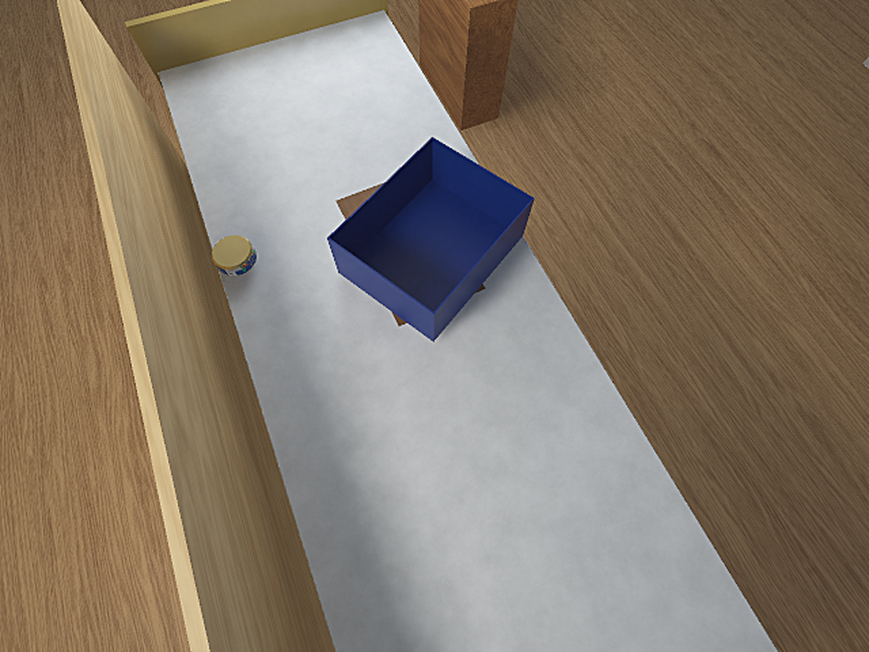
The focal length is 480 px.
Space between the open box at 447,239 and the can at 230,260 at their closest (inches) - 7 inches
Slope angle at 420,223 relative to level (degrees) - 0°
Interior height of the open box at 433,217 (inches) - 5 inches
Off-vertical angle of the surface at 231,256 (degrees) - 90°
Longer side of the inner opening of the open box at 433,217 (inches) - 13 inches
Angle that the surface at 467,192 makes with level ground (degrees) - 89°
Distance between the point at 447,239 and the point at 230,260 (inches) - 18 inches
